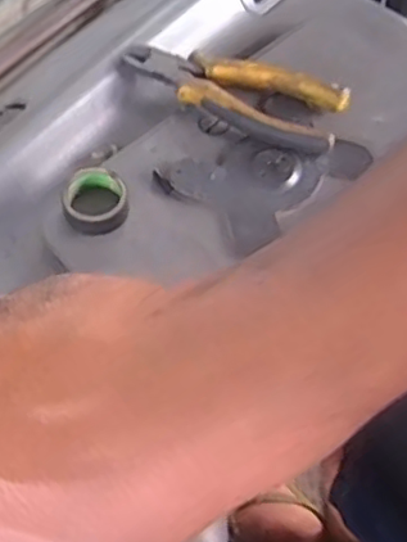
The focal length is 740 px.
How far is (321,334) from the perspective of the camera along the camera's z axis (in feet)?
0.696

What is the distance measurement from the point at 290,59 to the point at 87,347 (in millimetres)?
401

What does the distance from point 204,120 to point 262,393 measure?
0.327 m

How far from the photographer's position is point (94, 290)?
237 mm

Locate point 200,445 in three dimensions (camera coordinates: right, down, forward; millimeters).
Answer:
(-1, 49, 208)

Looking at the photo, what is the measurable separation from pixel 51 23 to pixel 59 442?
47.3 cm

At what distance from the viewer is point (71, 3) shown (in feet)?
2.013

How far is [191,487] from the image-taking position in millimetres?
211

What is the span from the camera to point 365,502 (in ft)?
1.922

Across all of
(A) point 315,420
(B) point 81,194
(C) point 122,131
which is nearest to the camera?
(A) point 315,420

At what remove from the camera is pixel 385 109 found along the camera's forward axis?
20.53 inches

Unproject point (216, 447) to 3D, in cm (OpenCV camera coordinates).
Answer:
(0.4, 5.0, 20.8)

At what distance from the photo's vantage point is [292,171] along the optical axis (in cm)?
48.7

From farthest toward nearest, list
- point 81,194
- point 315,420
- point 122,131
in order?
1. point 122,131
2. point 81,194
3. point 315,420

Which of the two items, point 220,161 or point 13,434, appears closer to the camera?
point 13,434

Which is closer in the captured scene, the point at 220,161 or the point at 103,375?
the point at 103,375

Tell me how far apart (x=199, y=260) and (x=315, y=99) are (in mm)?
142

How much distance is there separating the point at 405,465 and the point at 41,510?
1.294ft

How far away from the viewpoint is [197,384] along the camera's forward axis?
0.210 m

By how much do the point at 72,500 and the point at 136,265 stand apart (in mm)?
248

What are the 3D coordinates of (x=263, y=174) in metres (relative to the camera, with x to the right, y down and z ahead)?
(0.039, -0.063, 0.479)

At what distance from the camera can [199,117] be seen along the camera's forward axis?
50.7 centimetres
